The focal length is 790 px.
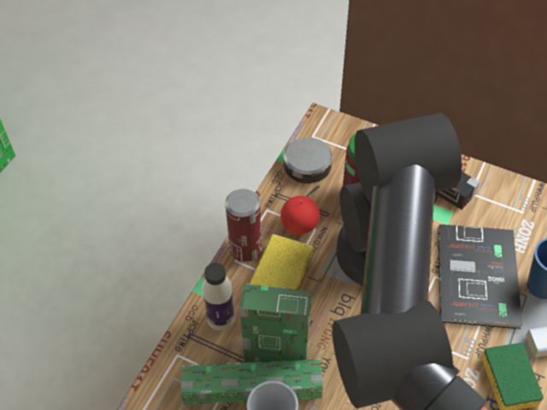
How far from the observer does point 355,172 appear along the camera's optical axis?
125.2 cm

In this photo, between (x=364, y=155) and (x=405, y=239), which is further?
(x=364, y=155)

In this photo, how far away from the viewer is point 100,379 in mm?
1907

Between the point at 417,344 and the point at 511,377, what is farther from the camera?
the point at 511,377

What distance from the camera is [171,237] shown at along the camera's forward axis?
2.153m

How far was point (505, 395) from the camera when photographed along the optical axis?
3.655 ft

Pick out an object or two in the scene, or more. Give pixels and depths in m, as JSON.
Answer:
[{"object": "bottle", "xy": [218, 297], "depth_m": 1.132}]

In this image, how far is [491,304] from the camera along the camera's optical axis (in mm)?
1221

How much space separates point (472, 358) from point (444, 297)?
10.3 centimetres

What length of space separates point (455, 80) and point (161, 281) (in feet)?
3.114

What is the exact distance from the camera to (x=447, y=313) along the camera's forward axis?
121.2 centimetres

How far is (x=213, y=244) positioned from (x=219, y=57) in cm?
73.3

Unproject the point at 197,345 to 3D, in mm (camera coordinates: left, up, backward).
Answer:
(114, -212, -1195)

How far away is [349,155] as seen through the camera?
4.089ft

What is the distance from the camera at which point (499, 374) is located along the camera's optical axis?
1.133 metres

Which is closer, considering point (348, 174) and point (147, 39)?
point (348, 174)

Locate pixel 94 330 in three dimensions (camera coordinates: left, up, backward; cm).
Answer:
(45.0, -31.5, -198.7)

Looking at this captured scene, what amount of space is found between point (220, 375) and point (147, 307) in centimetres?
93.3
